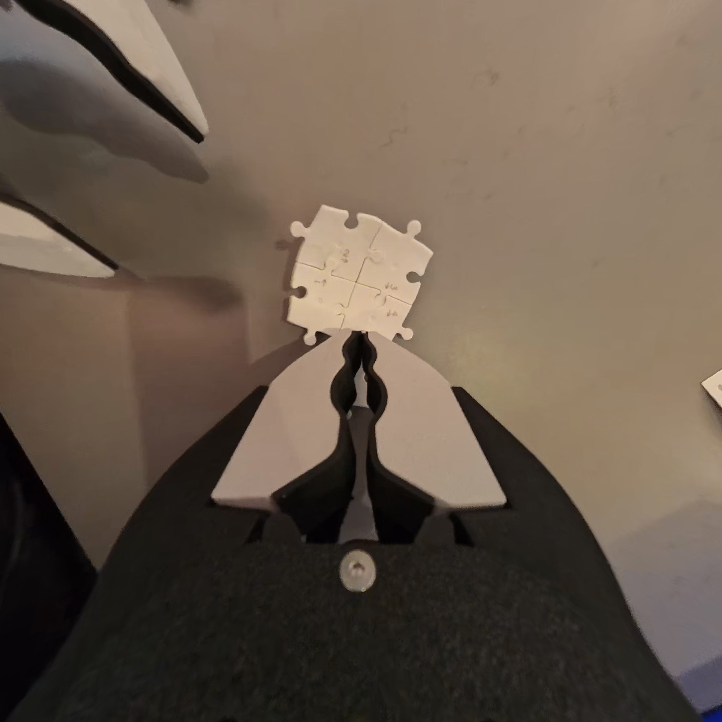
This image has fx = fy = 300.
Operator: Where along the depth axis is point (364, 33), counting from the camera?
Robot: About 137 mm.
Operator: Tell me how far into the scene point (581, 247) sits, measured from the camera.
Robot: About 148 mm.
Operator: Measure how far point (253, 491) and point (364, 33) are from each other.
Robot: About 192 mm.
Operator: Compute the depth of point (181, 457) in camera coordinates.
Robot: About 71 mm.
